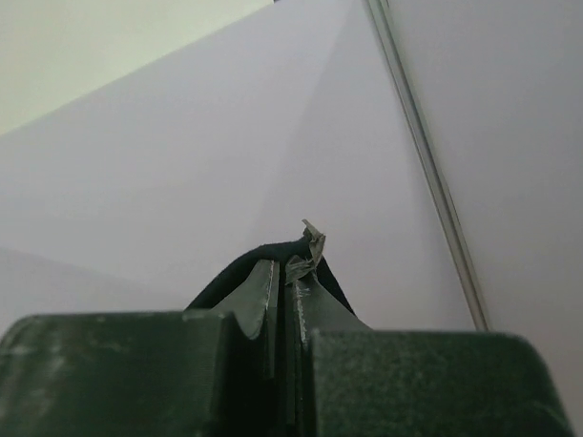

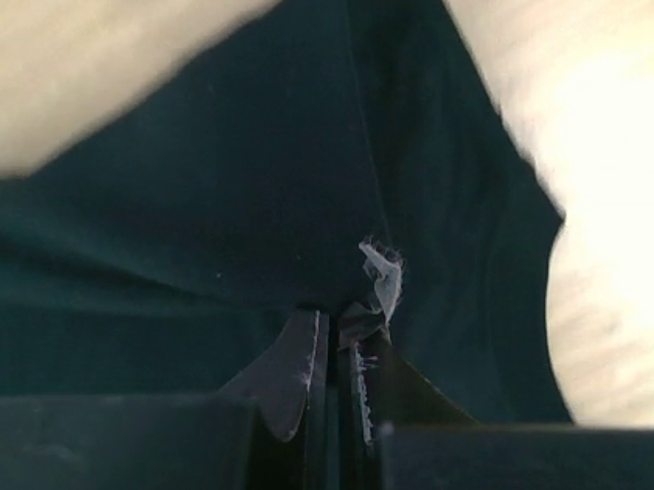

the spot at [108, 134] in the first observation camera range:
78.8 cm
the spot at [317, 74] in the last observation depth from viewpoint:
26.9 cm
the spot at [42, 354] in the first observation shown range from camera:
3.2 cm
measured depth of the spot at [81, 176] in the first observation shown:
81.1 cm
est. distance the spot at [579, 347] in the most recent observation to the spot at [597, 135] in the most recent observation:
10.0 cm
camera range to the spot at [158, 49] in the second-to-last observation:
84.7 cm
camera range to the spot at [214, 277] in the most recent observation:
27.3 cm
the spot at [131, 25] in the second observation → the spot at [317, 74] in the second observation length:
9.6 cm
